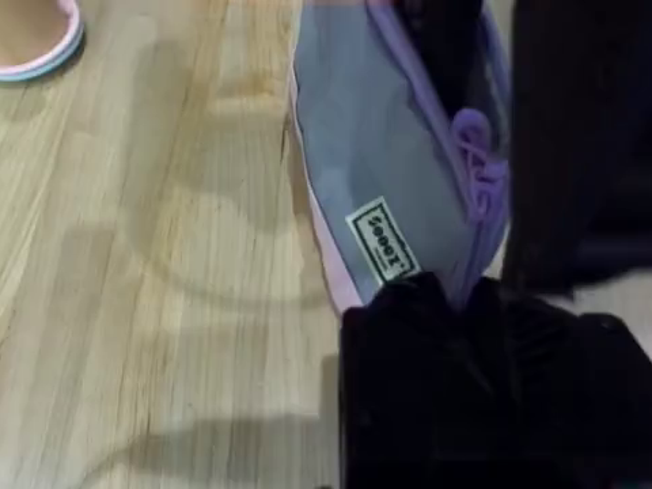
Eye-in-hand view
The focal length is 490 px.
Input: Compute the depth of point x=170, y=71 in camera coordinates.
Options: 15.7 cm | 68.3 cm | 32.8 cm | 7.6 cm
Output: 32.8 cm
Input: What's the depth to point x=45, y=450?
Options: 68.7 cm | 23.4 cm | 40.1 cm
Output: 23.4 cm
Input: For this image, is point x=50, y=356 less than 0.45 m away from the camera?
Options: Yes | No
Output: Yes
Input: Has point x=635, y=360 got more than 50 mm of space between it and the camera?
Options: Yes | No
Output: Yes
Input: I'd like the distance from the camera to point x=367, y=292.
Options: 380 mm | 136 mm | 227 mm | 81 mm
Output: 227 mm
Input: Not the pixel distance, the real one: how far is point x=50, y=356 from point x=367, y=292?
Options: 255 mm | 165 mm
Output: 165 mm
